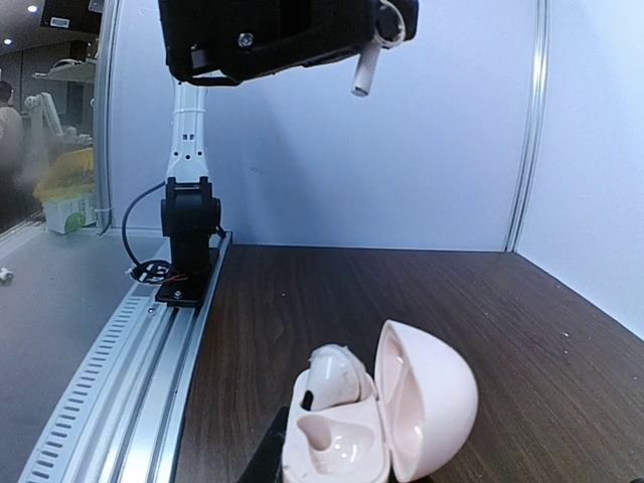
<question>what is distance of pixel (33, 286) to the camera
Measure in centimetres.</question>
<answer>39.3</answer>
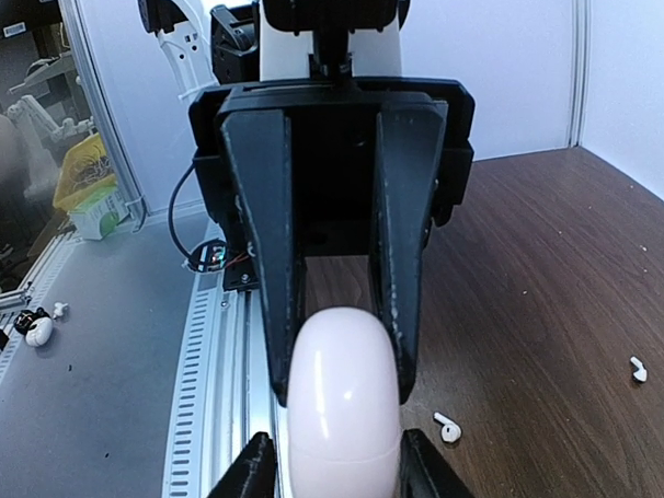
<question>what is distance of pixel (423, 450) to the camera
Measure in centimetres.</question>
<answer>7.7</answer>
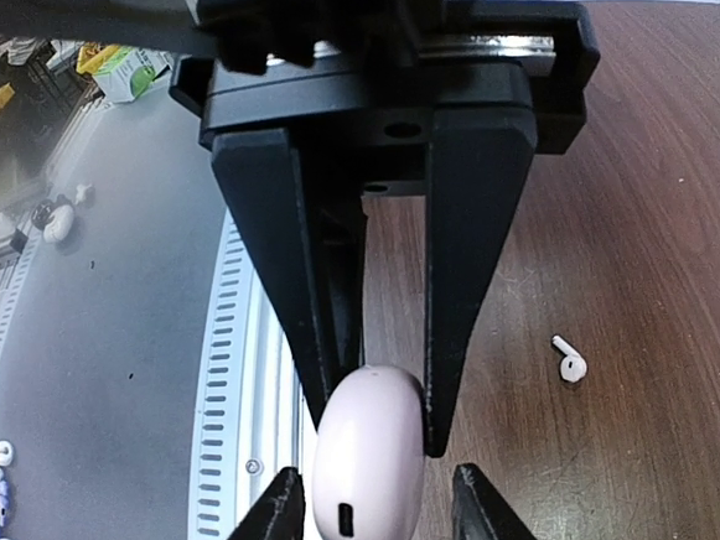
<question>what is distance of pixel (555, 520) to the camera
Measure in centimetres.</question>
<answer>19.7</answer>
